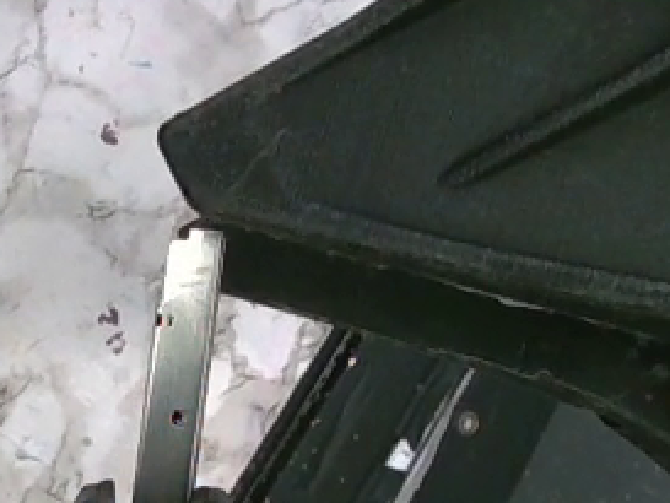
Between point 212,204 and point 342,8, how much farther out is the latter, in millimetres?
Just about 375 millimeters.

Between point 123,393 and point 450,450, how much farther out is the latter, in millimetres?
Just about 89 millimeters.

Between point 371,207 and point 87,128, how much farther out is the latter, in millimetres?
Just about 294 millimeters.

